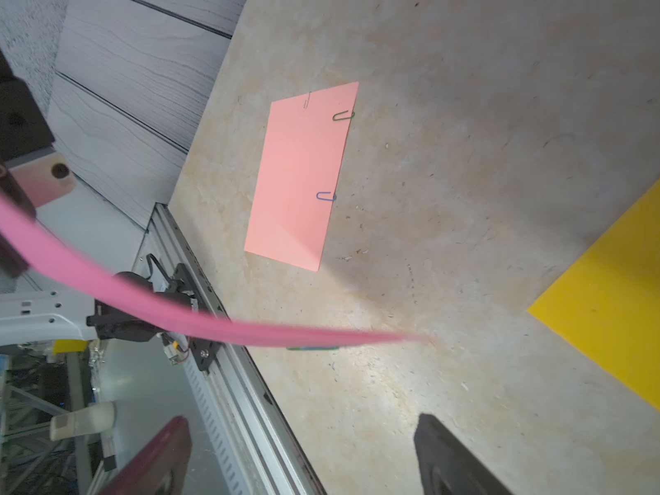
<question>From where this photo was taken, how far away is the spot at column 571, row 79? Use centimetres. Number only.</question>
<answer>22</answer>
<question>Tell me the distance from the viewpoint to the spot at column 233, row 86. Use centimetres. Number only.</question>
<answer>48</answer>
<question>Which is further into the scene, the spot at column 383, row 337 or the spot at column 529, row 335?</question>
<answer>spot at column 383, row 337</answer>
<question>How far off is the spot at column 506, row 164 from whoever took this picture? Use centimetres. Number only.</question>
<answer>23</answer>
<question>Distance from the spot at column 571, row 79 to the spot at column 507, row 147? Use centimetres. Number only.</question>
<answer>5</answer>
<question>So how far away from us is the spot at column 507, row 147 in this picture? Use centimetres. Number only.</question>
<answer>23</answer>
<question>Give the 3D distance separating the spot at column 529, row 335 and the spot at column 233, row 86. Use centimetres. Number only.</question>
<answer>52</answer>
